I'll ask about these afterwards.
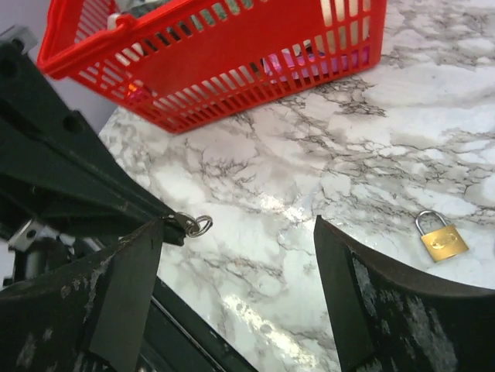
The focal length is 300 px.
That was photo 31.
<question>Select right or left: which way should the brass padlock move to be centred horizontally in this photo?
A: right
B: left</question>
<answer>B</answer>
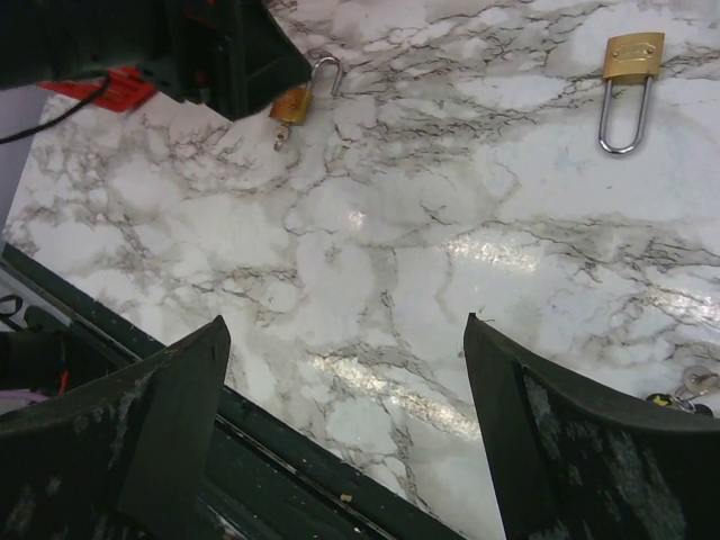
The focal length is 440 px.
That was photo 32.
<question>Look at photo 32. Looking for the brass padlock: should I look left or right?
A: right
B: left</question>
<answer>A</answer>
